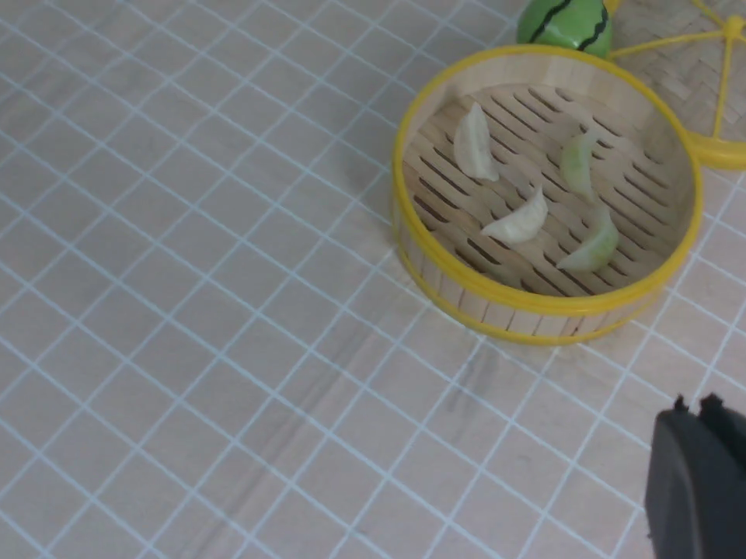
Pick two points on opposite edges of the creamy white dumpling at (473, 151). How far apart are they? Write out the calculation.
True size ≈ 4.8 cm
Endpoints: (465, 115), (479, 178)
Size in the image = √((479 − 465)² + (178 − 115)²) = 65 px
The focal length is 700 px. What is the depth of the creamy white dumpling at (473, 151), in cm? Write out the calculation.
Distance = focal length × true size ÷ size in the image = 700 × 4.8 ÷ 65 = 51.7 cm
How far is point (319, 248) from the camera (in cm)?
54.1
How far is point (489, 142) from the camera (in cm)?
54.7
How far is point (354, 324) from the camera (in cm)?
51.5
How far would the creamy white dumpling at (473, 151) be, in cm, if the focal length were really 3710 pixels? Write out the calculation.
Distance = focal length × true size ÷ size in the image = 3710 × 4.8 ÷ 65 = 274.0 cm
